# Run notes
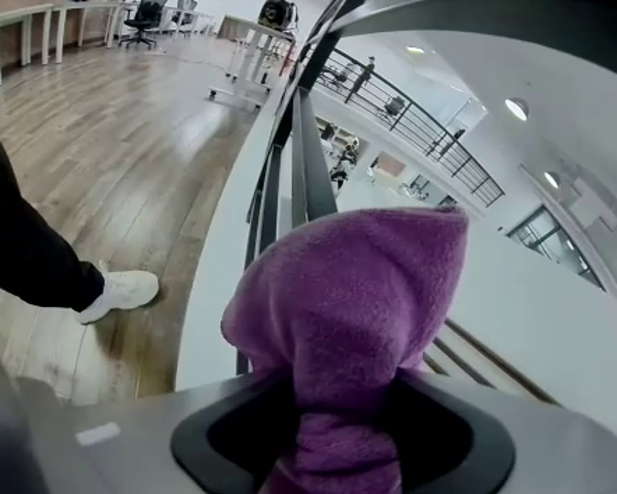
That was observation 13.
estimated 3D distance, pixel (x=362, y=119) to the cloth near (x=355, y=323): 4.99 metres.
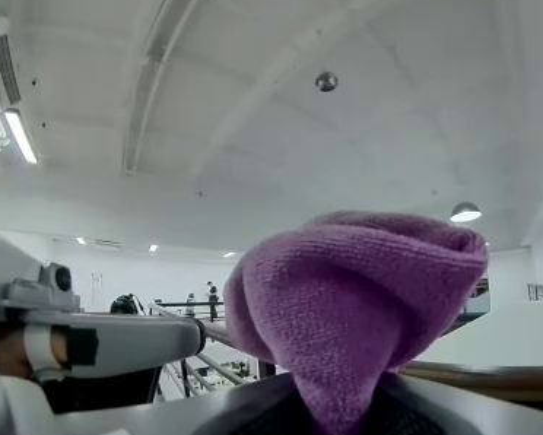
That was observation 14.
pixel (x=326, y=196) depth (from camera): 5.21 metres.
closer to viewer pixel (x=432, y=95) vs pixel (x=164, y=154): Pixel (x=432, y=95).
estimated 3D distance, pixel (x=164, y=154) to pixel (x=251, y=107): 1.89 metres.
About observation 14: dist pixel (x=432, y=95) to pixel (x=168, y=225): 5.15 metres.
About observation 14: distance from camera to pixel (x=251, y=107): 3.08 metres.
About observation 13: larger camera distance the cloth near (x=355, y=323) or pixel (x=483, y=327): Pixel (x=483, y=327).
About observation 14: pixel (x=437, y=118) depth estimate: 2.60 metres.
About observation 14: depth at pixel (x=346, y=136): 3.42 metres.
